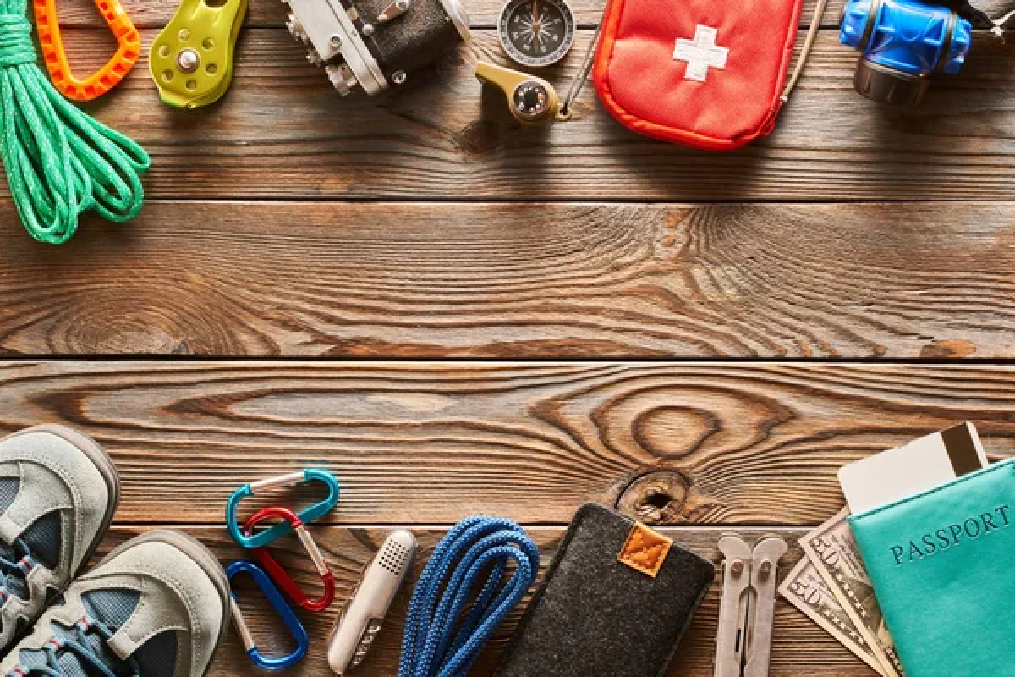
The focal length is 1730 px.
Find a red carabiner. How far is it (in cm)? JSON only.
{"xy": [278, 567], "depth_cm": 72.6}
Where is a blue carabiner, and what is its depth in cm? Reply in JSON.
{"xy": [281, 525], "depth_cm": 72.4}
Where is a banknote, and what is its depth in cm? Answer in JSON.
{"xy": [826, 610], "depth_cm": 72.5}
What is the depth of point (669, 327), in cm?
73.6
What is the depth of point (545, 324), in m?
0.737
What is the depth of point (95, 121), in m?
0.734
